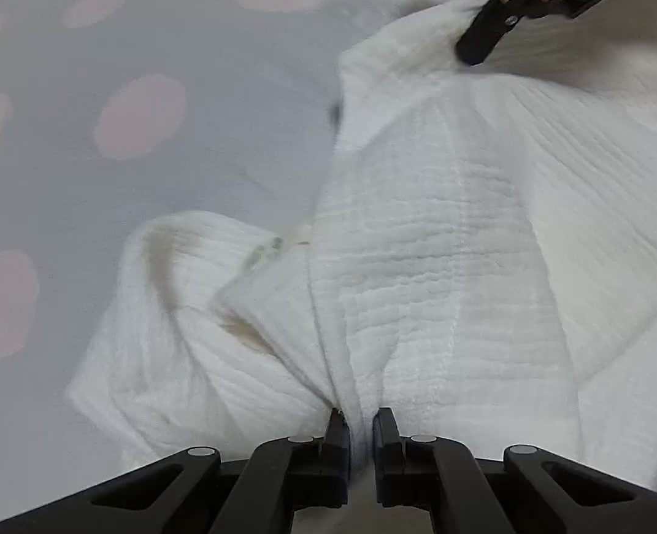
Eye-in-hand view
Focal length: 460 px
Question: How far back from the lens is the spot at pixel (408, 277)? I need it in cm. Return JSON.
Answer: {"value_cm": 15.6}

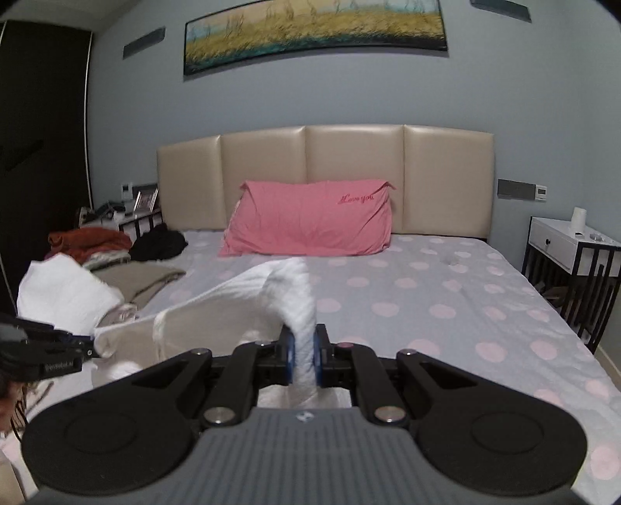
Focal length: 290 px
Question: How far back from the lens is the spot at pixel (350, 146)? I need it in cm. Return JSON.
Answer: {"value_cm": 130.2}

